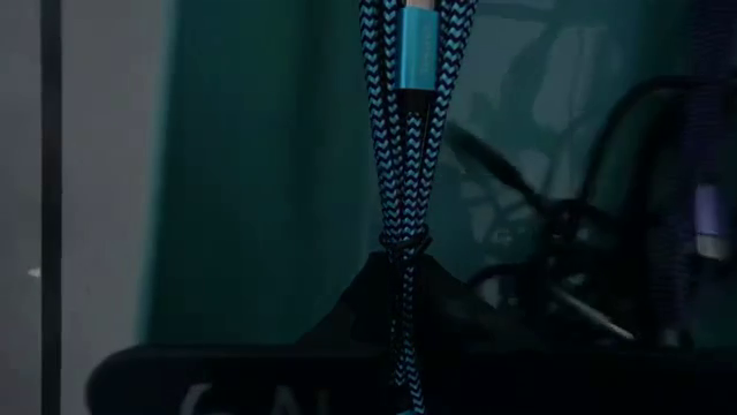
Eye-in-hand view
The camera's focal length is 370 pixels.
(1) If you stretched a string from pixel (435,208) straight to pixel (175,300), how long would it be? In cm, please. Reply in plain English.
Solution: Pixel (175,300) lies at a distance from pixel (435,208) of about 14.0 centimeters.
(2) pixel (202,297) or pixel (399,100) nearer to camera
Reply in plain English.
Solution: Of pixel (202,297) and pixel (399,100), the camera is closer to pixel (399,100).
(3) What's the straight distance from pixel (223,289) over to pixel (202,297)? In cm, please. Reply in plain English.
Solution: The real-world distance between pixel (223,289) and pixel (202,297) is approximately 1.3 centimeters.
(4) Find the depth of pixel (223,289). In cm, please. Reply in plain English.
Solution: The range from the camera to pixel (223,289) is 18.9 centimeters.
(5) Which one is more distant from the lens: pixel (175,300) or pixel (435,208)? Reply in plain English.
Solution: Between pixel (175,300) and pixel (435,208), the more distant from the lens is pixel (175,300).
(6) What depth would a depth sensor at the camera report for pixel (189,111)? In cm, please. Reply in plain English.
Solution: Looking through the camera, pixel (189,111) is about 18.5 centimeters away.
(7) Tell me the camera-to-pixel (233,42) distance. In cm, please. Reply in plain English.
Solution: From the viewpoint of this photo, pixel (233,42) is 18.1 centimeters away.
